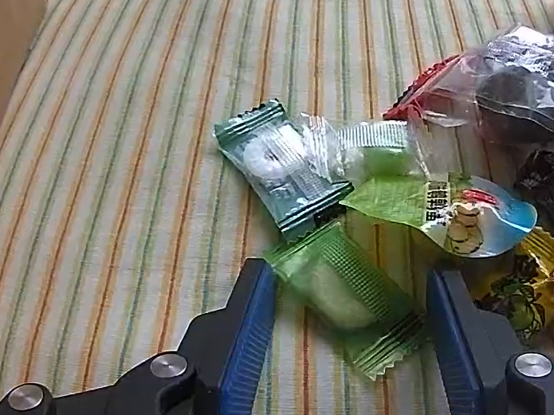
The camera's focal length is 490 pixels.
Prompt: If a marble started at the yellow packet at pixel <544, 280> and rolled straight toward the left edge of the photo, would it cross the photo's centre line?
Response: Yes.

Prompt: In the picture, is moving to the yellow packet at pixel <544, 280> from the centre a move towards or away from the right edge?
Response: Towards.

